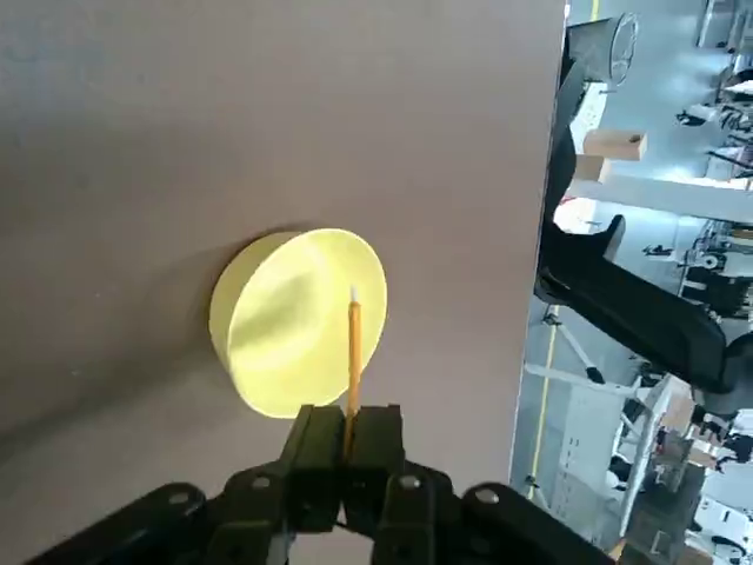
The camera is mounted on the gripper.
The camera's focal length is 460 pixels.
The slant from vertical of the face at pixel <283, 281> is 88°.
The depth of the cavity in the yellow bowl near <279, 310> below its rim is 4.4 centimetres.
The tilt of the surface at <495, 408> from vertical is 90°.
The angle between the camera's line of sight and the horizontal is 41°.
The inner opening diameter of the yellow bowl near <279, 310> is 11.2 centimetres.
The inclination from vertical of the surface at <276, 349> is 71°.
